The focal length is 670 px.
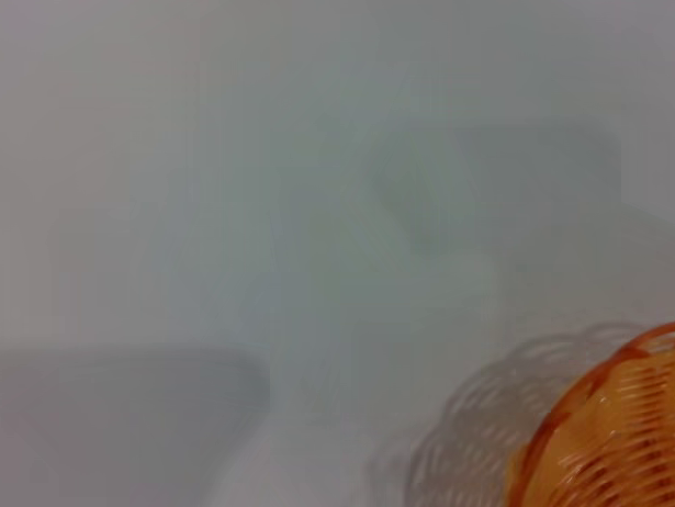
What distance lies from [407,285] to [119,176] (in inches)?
4.25

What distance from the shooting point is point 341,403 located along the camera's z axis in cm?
21.6

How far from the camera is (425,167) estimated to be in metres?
0.263

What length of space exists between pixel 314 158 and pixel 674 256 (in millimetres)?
150

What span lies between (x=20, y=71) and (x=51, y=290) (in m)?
0.085

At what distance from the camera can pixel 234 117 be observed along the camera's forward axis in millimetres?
252

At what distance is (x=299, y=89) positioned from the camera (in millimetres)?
265

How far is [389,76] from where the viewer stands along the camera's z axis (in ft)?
0.915

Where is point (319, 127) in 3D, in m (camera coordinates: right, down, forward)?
(-0.007, -0.049, 0.259)

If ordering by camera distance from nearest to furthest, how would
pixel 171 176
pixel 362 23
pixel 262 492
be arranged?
pixel 262 492
pixel 171 176
pixel 362 23

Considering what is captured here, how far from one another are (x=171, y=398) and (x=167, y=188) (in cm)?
7.4

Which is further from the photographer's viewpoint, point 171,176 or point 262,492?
point 171,176

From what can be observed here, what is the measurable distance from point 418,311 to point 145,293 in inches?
3.67

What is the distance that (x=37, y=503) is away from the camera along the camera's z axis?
187 millimetres

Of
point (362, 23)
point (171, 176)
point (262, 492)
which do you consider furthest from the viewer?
point (362, 23)

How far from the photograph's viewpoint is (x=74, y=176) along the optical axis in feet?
0.748

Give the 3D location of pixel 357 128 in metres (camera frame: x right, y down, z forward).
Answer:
(0.008, -0.049, 0.263)

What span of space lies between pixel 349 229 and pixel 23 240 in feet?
0.356

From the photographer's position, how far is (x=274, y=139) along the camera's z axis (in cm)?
25.2

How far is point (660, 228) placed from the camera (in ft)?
0.907

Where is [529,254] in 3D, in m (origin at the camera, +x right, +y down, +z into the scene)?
(0.073, 0.000, 0.257)

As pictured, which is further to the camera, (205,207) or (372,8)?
(372,8)

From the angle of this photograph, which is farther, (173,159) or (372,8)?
(372,8)
